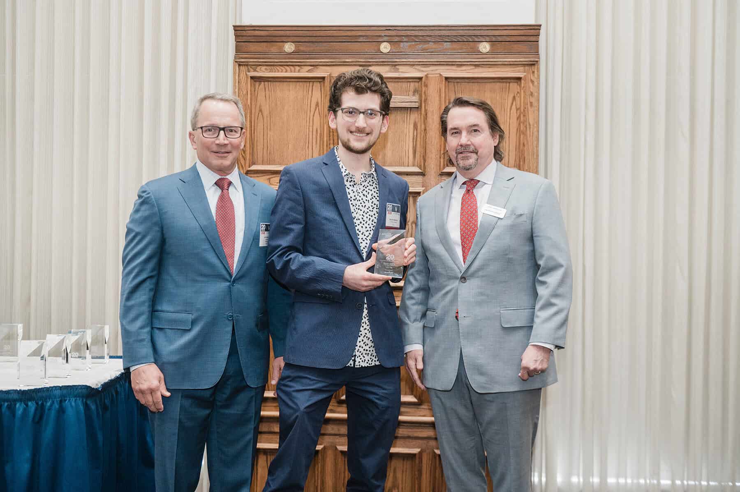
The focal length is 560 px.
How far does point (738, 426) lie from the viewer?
3.36 metres

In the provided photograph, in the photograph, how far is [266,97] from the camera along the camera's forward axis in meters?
3.05

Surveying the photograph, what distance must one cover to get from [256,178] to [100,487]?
1658mm

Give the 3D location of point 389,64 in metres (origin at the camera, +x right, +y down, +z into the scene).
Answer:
(0.11, -0.99, 3.03)

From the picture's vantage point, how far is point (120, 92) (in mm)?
3539

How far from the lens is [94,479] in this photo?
7.04 ft

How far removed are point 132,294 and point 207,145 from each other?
2.04 ft

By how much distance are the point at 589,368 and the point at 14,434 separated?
2983 millimetres

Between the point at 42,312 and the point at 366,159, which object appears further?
the point at 42,312

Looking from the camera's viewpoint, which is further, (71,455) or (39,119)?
(39,119)

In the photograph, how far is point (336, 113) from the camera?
220 centimetres

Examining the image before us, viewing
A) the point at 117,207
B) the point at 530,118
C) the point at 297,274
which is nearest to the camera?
the point at 297,274

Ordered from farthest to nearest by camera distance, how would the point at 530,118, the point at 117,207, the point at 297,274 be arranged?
the point at 117,207 → the point at 530,118 → the point at 297,274

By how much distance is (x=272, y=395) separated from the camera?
310 cm

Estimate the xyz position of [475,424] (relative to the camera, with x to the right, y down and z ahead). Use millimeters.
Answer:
(412, 702, 2176)

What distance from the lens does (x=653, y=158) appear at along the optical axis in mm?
3410

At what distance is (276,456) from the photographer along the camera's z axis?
2.05 m

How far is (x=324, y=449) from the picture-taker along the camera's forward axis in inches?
122

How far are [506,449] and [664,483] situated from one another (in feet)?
6.51

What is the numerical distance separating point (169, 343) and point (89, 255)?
1903 millimetres

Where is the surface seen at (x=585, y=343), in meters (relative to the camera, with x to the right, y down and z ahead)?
(1.32, 0.60, 3.40)

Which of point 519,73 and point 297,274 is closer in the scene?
point 297,274

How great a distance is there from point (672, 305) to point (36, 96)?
423 cm
